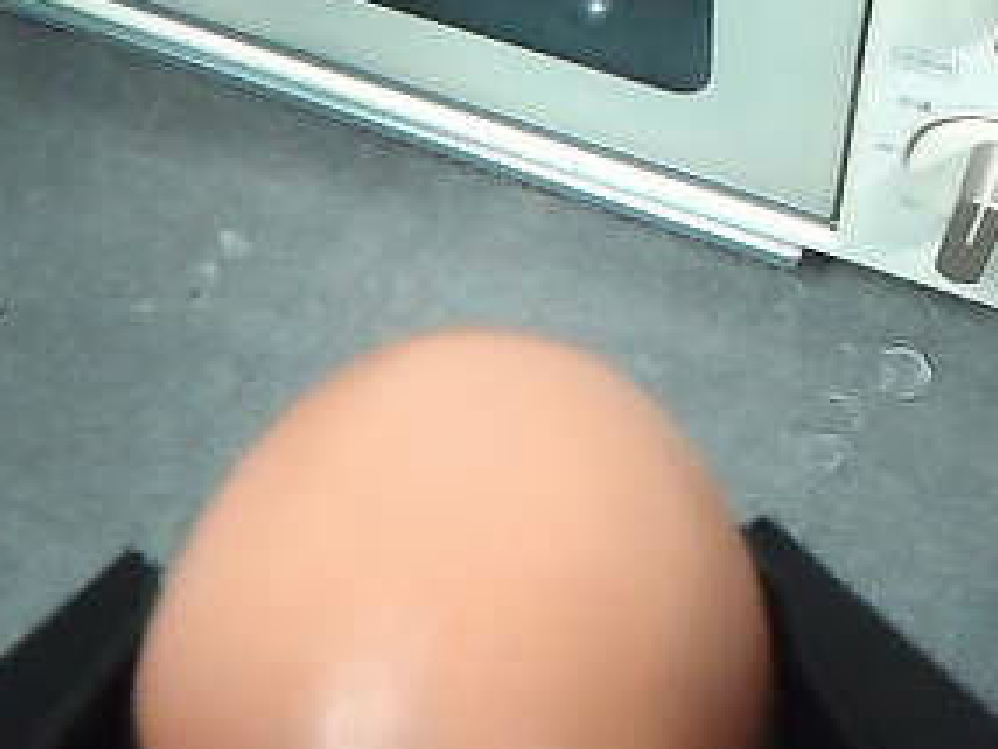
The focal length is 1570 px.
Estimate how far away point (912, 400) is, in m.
0.402
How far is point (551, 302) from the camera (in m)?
0.429
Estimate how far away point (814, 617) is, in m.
0.103
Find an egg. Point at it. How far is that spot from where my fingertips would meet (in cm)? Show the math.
Where the fingertips would meet: pixel (450, 587), depth ≈ 12.3 cm
Egg: pixel (453, 701), depth ≈ 8.9 cm
Forward = object depth - fingertip depth = 8.9 - 12.3 = -3.4 cm
Right of the fingertips ≈ 0.0 cm
Down from the fingertips ≈ -0.2 cm
Straight-line distance = sqrt(forward^2 + right^2 + down^2) = sqrt((-3.4)^2 + 0.0^2 + (-0.2)^2) = 3.4 cm
